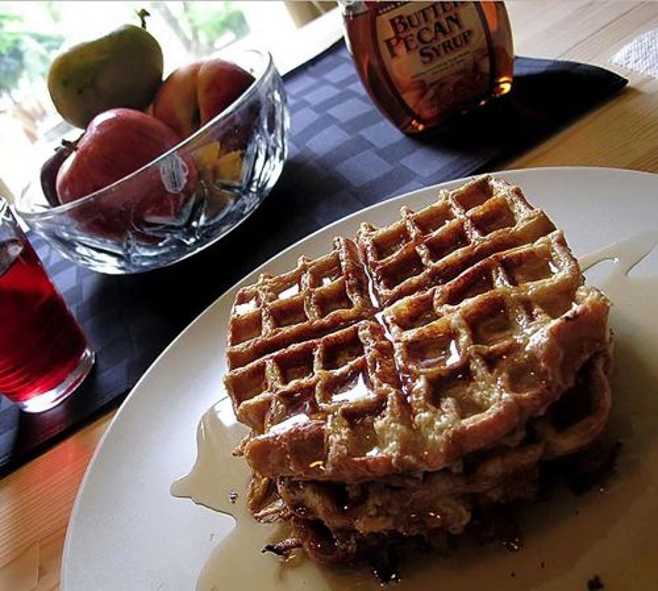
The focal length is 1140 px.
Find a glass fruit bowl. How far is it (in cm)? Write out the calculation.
Location: (177, 187)
Edge pixels: (66, 256), (287, 119)
Size in the image = √((287 - 66)² + (256 - 119)²) = 260 px
True size ≈ 13.7 cm
Depth = focal length · true size / size in the image = 1140 · 13.7 / 260 = 60.1 cm
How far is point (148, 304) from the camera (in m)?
0.612
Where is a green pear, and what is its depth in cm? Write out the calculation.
Location: (105, 74)
Edge pixels: (53, 99), (161, 49)
Size in the image = √((161 - 53)² + (99 - 49)²) = 119 px
True size ≈ 6.9 cm
Depth = focal length · true size / size in the image = 1140 · 6.9 / 119 = 66.1 cm
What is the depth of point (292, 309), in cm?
48.7
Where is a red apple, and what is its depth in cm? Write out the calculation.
Location: (117, 162)
Edge pixels: (58, 196), (188, 159)
Size in the image = √((188 - 58)² + (196 - 159)²) = 135 px
True size ≈ 7.1 cm
Depth = focal length · true size / size in the image = 1140 · 7.1 / 135 = 60.0 cm
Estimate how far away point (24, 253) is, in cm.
57.4
